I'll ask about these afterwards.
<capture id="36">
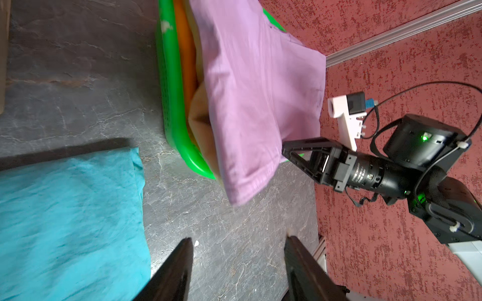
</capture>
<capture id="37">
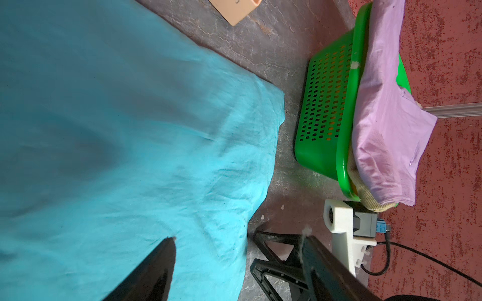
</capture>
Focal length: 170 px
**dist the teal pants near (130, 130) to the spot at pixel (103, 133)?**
0.6 in

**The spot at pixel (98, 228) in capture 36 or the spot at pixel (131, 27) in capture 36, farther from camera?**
the spot at pixel (131, 27) in capture 36

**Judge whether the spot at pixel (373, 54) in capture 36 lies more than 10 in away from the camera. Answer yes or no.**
yes

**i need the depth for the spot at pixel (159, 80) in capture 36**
10.1 in

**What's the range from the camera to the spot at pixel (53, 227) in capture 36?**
5.8 in

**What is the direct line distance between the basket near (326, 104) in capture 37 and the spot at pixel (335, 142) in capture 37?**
2.4 in

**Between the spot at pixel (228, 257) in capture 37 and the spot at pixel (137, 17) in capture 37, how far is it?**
8.6 in

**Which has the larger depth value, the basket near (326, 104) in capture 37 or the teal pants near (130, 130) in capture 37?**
the basket

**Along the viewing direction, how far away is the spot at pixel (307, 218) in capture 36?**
25.1 in

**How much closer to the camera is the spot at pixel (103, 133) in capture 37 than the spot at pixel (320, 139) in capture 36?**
7.5 in

